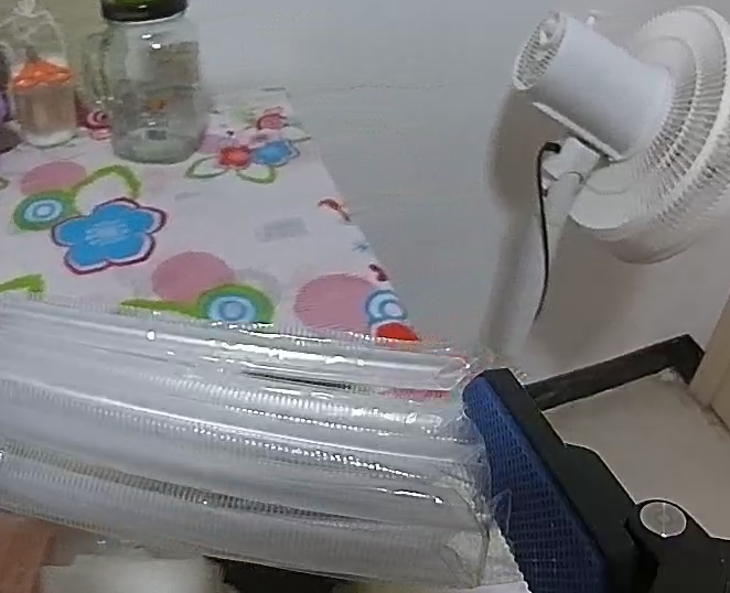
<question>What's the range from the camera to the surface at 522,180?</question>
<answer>Close to 35.0in.</answer>
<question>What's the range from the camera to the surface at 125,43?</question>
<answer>Close to 18.9in.</answer>
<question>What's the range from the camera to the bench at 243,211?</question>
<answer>Close to 19.5in.</answer>
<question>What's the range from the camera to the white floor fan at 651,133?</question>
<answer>Close to 25.2in.</answer>
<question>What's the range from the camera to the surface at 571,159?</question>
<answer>Close to 27.0in.</answer>
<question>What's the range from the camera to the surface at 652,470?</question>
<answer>Close to 48.0in.</answer>
